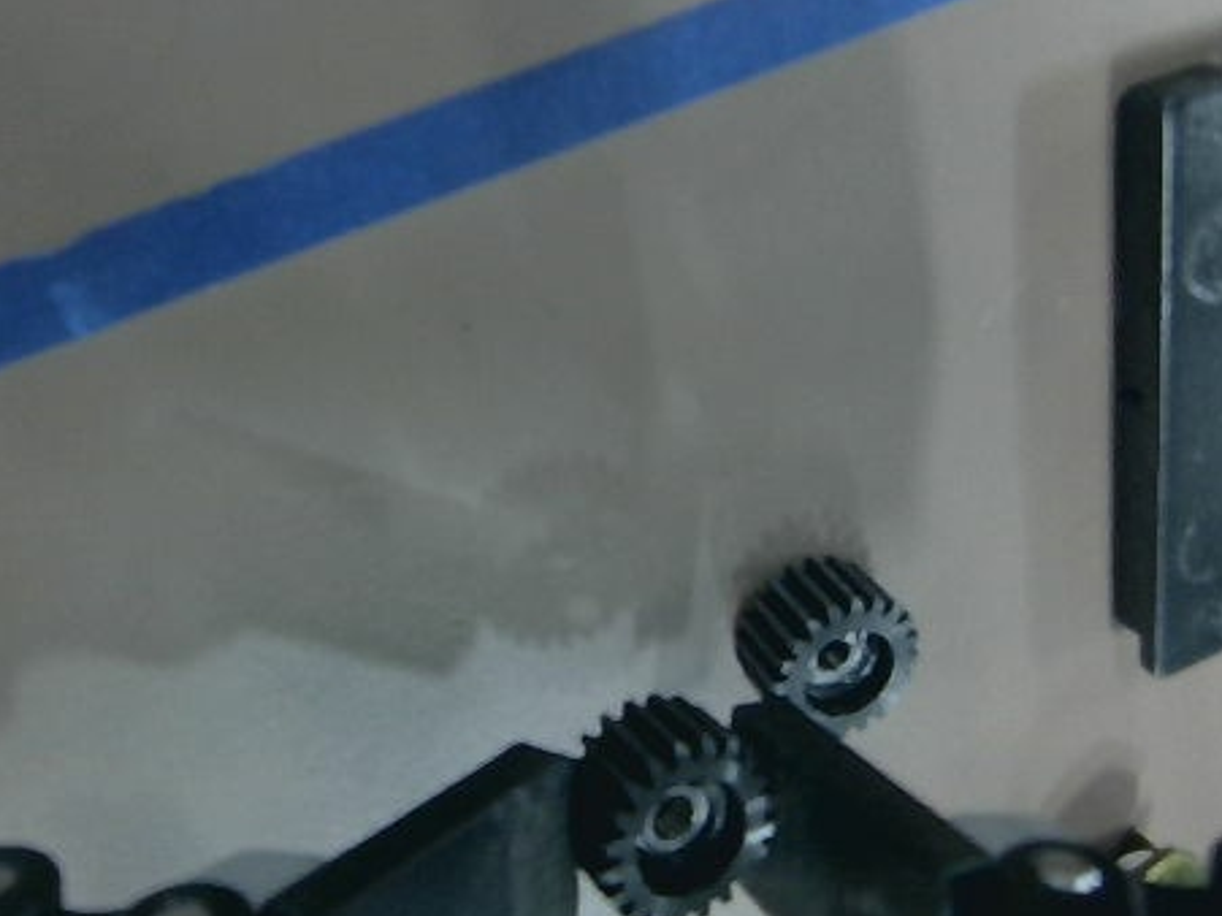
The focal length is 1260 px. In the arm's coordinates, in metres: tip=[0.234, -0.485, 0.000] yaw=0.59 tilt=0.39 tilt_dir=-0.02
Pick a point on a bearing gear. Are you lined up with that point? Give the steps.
Bearing gear: at (676, 817)
Going straight down, the gripper lands at: (627, 723)
Gap right in the picture ≈ -0.007 m, ignoring height (the point only appears right of the landing spot because of the viewpoint)
Gap up in the picture ≈ 0.013 m, ignoring height (the point only appears below the landing spot because of the viewpoint)
Picture right, in the arm's axes = (cos(yaw), sin(yaw)) = (cos(0.59), sin(0.59)) = (0.831, 0.556)
Picture up, in the arm's axes = (-sin(yaw), cos(yaw)) = (-0.556, 0.831)
Move = gap right × picture right + gap up × picture up = -0.007 × (0.831, 0.556) + 0.013 × (-0.556, 0.831) = (-0.013, 0.007) m
New position = tip + move = (0.234, -0.485) + (-0.013, 0.007) = (0.221, -0.478) m
Distance to move = √((-0.013)² + 0.007²) = 0.015 m
Lined up (within 0.02 m)? 0.015 < 0.02, so yes
